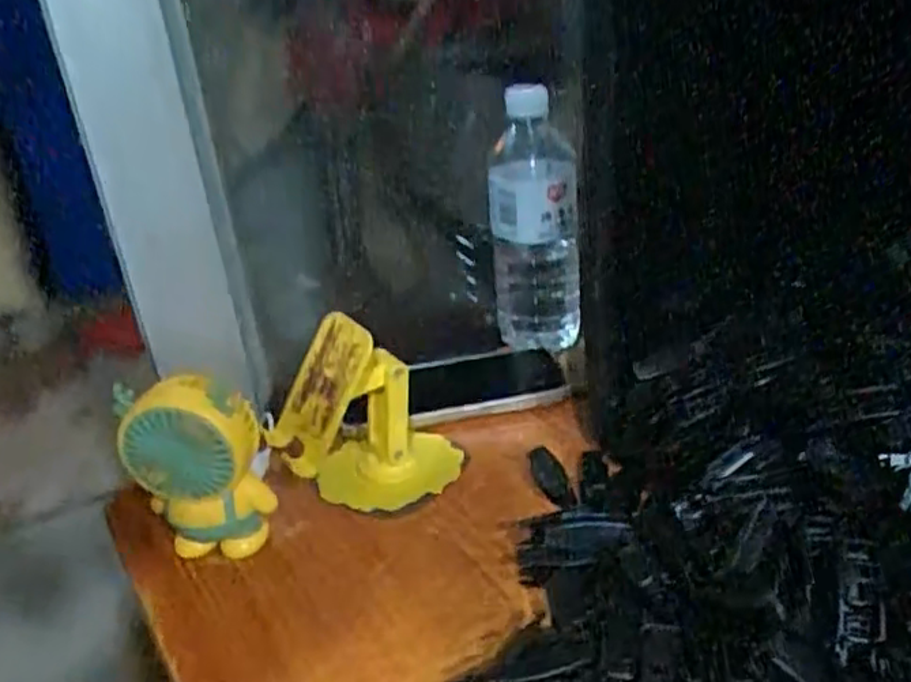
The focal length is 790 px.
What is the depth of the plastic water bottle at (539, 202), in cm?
64.1
